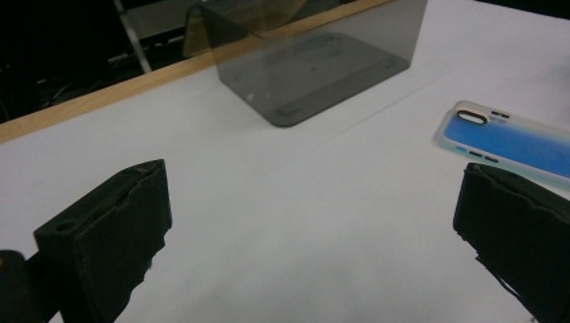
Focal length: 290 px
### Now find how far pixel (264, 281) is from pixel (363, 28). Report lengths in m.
0.260 metres

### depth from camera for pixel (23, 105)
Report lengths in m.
1.509 metres

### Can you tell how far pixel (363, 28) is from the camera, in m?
0.301 metres

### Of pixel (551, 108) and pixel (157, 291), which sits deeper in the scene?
pixel (551, 108)

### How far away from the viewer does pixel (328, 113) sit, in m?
0.334 metres

